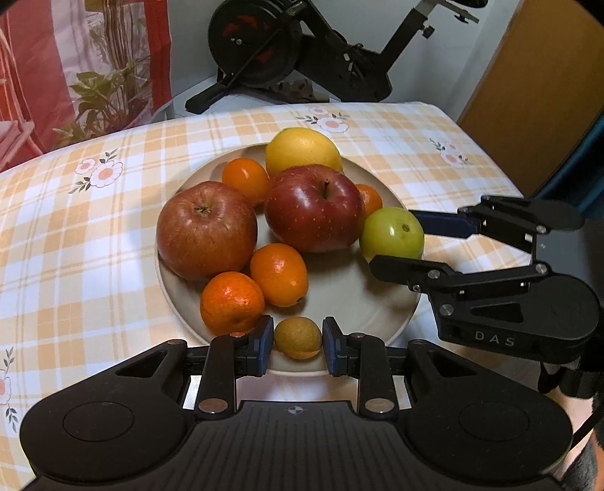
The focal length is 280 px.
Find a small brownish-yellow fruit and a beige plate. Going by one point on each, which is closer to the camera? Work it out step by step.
Small brownish-yellow fruit: pixel (298, 337), depth ≈ 14.7 cm
Beige plate: pixel (351, 298), depth ≈ 20.2 cm
Depths: 14.7 < 20.2
Closer to the camera: small brownish-yellow fruit
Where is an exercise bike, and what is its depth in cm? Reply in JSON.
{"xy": [302, 53], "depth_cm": 93.5}
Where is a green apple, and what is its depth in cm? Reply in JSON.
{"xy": [392, 234], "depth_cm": 17.7}
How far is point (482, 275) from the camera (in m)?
0.121
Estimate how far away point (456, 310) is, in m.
0.114
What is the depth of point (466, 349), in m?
0.193
